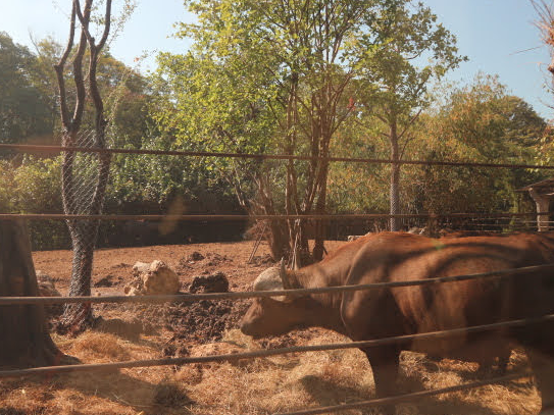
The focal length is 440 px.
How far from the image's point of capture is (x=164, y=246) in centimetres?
1642

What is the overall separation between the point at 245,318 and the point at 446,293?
2.10 m

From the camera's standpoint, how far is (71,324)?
6307 millimetres

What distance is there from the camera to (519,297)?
3030mm

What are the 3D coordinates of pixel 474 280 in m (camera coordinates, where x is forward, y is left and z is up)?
(3.12, -1.44, -0.54)

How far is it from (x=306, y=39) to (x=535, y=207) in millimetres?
14815

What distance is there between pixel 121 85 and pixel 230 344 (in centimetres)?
560

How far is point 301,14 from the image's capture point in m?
8.11

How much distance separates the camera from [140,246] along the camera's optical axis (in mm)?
16883

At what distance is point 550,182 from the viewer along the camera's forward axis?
13073mm

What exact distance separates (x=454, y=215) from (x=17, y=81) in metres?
34.1

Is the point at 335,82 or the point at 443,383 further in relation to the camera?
the point at 335,82

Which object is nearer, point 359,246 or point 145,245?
point 359,246

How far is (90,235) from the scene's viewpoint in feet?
21.4

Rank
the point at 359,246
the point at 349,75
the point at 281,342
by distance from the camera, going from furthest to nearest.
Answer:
the point at 349,75 → the point at 281,342 → the point at 359,246

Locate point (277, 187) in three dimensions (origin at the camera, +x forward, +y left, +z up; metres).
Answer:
(14.85, -0.01, 0.70)

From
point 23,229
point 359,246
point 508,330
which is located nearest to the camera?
point 508,330

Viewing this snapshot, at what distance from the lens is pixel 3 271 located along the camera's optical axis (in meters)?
4.61

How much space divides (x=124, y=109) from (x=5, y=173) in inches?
399

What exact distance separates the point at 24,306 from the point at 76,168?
3.14 meters

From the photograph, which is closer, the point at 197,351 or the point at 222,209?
the point at 197,351

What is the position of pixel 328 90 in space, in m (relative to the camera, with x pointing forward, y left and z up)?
(8.69, -1.03, 2.35)

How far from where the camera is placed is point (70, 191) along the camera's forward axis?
6347mm
